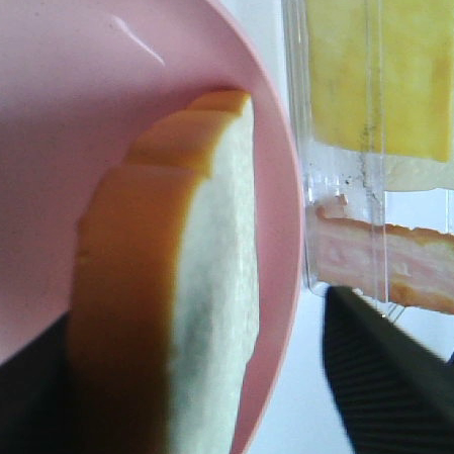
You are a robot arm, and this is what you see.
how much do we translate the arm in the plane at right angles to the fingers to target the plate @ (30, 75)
Move 5.4 centimetres to the left and 5.2 centimetres up.
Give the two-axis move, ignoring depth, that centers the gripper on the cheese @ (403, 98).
It needs 8.6 centimetres to the right and 3.2 centimetres up.
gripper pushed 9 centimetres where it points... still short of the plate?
nope
